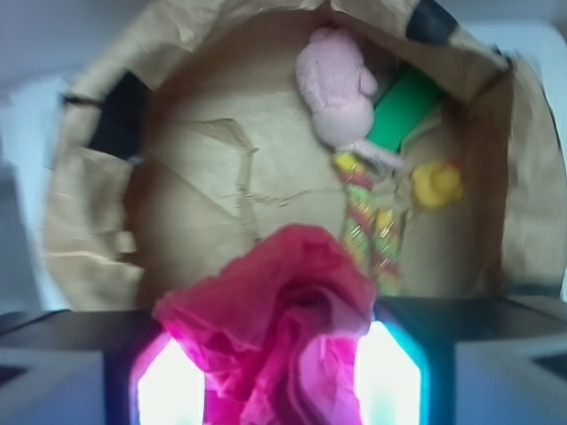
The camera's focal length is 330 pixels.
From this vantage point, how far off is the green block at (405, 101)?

about 0.226 m

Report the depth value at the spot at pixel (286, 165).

about 0.243 m

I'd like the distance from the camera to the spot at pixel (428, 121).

about 0.230 m

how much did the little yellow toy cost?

Can't tell from a photo.

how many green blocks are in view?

There is one green block.

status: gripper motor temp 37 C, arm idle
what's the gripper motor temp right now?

The gripper motor is at 37 C.

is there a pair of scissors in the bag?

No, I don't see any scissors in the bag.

